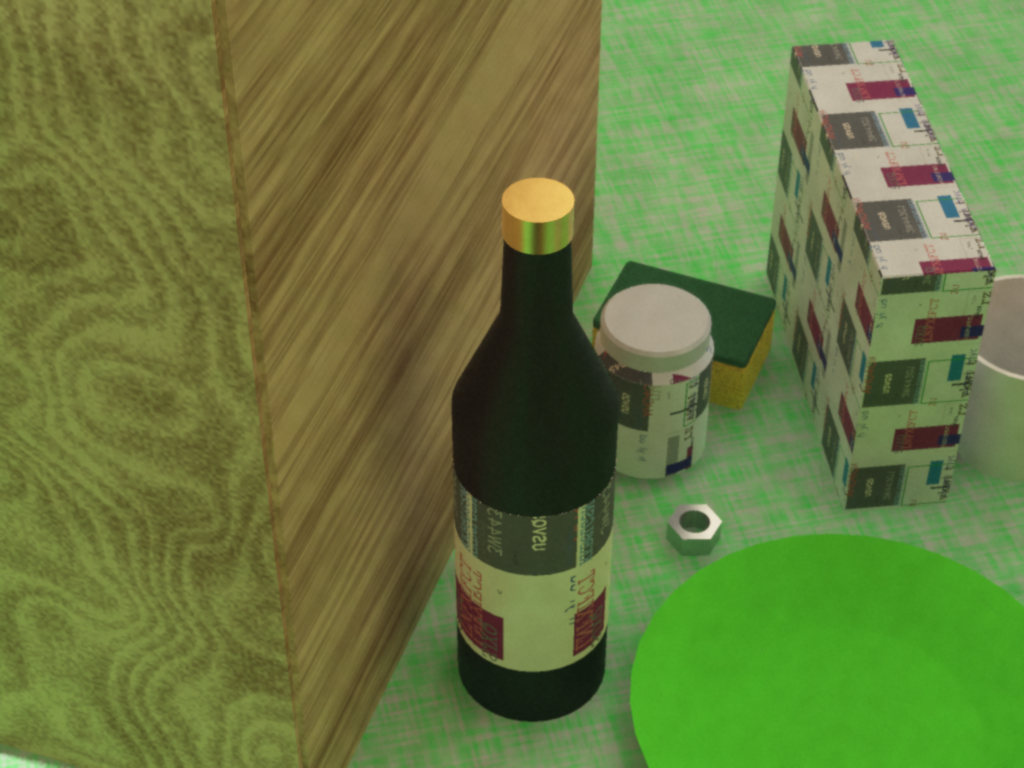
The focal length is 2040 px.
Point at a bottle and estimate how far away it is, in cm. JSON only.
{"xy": [534, 480], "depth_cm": 90.2}
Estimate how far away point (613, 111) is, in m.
1.402
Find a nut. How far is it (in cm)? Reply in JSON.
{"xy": [696, 520], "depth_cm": 111.4}
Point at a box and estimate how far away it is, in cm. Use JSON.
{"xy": [875, 275], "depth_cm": 102.0}
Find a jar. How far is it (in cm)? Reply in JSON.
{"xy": [658, 377], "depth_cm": 108.8}
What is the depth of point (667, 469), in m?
1.134
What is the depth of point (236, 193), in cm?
71.1
